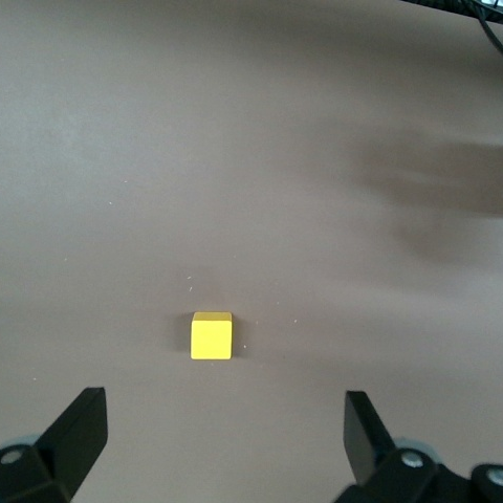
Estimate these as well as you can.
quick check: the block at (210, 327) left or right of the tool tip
Left.
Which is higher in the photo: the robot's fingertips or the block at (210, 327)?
The block at (210, 327).
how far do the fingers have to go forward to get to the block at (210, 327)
32.8 cm.
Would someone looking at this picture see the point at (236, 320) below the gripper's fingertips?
No.
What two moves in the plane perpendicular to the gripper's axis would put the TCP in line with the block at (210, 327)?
Left by 4.3 cm, then down by 7.0 cm.
